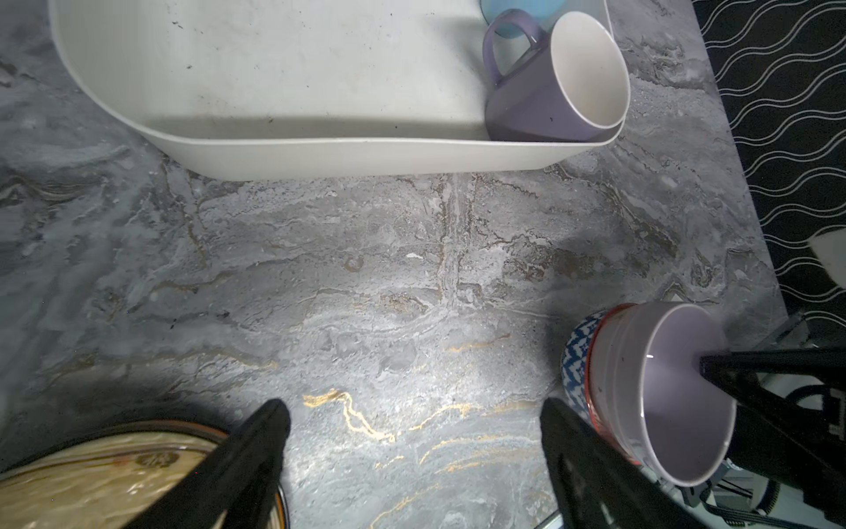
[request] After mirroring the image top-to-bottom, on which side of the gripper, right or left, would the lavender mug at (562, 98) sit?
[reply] Right.
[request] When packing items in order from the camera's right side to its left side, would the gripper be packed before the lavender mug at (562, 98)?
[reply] No.
